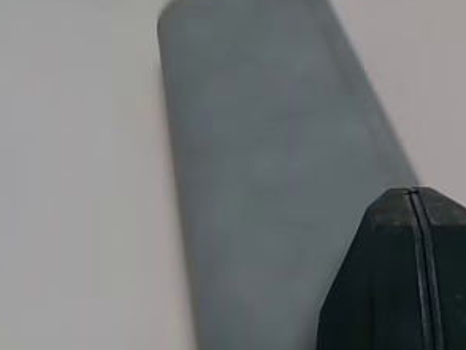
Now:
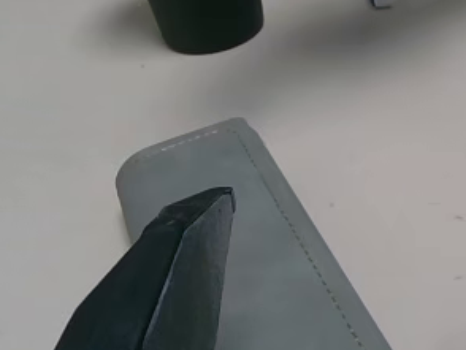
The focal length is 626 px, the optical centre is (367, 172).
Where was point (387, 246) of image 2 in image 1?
[456, 133]
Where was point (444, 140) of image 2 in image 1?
out of view
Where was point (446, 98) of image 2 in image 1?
out of view
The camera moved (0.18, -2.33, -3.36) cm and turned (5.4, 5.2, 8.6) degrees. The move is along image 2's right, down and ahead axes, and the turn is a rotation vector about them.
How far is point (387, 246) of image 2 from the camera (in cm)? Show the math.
Same point in image 1: (456, 133)
Lens distortion: small
Corrected for the turn = (456, 133) rotated by (-5.4, -5.2, -8.6) degrees = (396, 183)
Shift in y = 183 - 246 = -63 px
Pixels from centre = 183 - 172 = 11 px
Depth = (focal length · move down - pixels from centre · move ahead) / shift = (626 · (-2.33) - 11 · (-3.36)) / (-63) = (-1458.58 - (-36.96)) / (-63) = -1421.62 / (-63) = 22.6 cm
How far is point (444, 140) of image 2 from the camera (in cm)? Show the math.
Same point in image 1: out of view, so can't triangulate
Depth by eye ≈ 26.8 cm
